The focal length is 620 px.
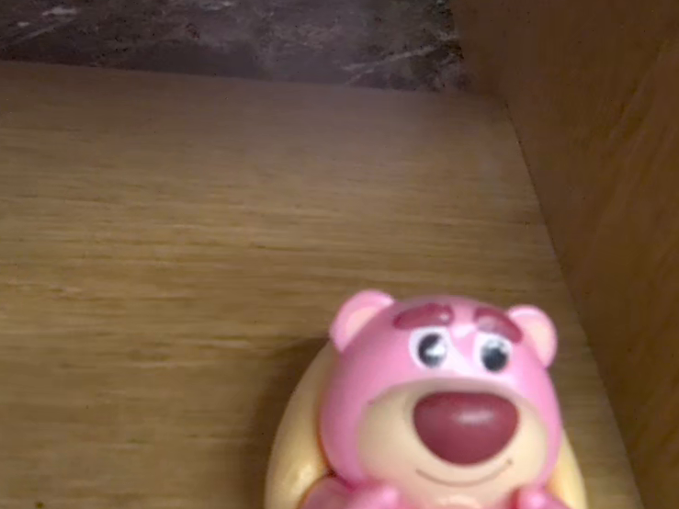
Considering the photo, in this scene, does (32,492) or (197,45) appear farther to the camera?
(197,45)

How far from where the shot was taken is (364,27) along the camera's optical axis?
291 millimetres

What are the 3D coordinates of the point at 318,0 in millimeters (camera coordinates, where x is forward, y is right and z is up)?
(304, -8, 106)

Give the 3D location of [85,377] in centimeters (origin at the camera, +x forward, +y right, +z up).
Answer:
(13.2, -5.2, -2.5)

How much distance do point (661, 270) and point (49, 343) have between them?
12.6cm

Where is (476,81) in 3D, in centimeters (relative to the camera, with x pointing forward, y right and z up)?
(25.7, 5.6, 6.4)

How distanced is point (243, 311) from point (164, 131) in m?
0.07

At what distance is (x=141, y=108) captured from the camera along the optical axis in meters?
0.20

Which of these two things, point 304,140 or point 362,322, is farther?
point 304,140

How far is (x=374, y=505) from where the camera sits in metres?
0.09

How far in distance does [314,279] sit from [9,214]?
0.252 ft

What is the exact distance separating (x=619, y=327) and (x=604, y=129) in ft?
0.14

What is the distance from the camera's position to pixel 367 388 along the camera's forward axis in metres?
0.09

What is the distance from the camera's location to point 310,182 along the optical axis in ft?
0.60

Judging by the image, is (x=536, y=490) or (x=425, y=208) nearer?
(x=536, y=490)

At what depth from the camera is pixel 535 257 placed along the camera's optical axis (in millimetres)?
165

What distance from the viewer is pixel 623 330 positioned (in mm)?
128

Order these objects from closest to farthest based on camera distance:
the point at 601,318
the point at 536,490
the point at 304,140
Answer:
the point at 536,490
the point at 601,318
the point at 304,140

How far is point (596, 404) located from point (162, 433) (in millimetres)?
93

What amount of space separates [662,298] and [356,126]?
115 mm

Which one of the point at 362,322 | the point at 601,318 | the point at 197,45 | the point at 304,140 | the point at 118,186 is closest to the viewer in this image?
the point at 362,322

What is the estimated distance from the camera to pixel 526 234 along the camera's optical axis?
0.17m

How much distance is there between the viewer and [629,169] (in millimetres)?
129
